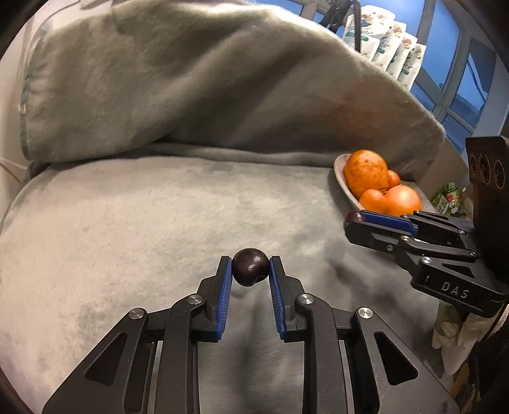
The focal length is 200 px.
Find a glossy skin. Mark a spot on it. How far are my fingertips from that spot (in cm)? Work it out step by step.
Where the fingertips would meet: at (250, 262), depth ≈ 13.1 cm
Glossy skin: at (250, 267), depth ≈ 10.9 cm
Ahead = object depth - fingertip depth = 10.9 - 13.1 = -2.2 cm
Right of the fingertips ≈ 0.0 cm
Down from the fingertips ≈ -0.3 cm
Distance = √(ahead² + right² + down²) = √((-2.2)² + 0.0² + (-0.3)²) = 2.2 cm
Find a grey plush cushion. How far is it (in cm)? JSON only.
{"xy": [127, 223], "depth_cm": 14.6}
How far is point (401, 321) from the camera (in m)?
0.14
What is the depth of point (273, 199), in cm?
21.0
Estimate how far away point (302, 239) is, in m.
0.18
